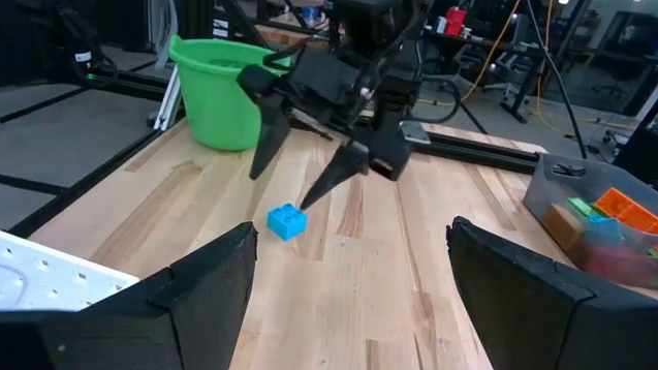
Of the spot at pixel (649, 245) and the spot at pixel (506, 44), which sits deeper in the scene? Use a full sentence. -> Comparing the spot at pixel (506, 44) and the spot at pixel (649, 245), the more distant object is the spot at pixel (506, 44).
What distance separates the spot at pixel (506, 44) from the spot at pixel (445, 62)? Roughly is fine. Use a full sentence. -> The spot at pixel (506, 44) and the spot at pixel (445, 62) are 28 inches apart.
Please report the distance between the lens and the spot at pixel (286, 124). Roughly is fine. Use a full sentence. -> The spot at pixel (286, 124) lies at roughly 14 inches from the camera.
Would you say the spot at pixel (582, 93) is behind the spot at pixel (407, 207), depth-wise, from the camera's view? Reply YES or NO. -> YES
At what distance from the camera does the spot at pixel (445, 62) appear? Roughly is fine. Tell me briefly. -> The depth of the spot at pixel (445, 62) is 150 inches.
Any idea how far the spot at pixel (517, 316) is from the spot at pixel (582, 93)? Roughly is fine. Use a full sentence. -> The straight-line distance between the spot at pixel (517, 316) and the spot at pixel (582, 93) is 239 inches.
